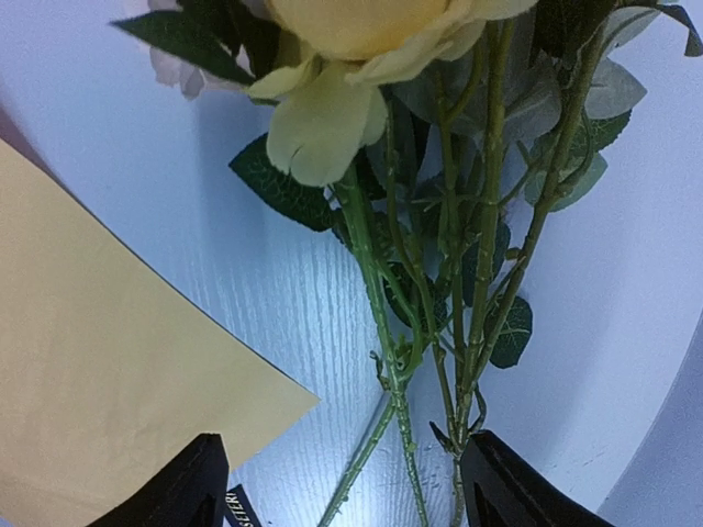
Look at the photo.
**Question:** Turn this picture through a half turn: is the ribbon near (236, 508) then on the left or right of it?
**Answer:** right

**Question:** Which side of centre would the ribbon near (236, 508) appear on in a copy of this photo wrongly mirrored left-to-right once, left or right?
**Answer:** right

